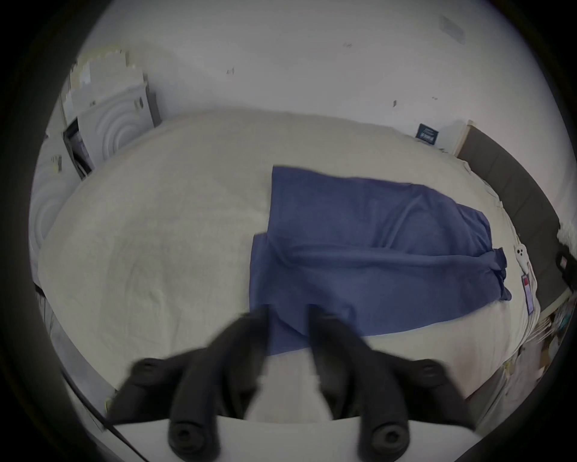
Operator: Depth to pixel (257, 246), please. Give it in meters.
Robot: 0.235 m.
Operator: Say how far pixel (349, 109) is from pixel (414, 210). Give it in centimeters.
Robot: 84.5 cm.
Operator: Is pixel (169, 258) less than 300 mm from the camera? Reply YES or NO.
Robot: YES.
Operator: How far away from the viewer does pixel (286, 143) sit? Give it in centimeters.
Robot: 45.8 cm.
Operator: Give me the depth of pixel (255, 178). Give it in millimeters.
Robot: 336 mm.
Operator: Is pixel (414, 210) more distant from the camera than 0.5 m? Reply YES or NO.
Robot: NO.
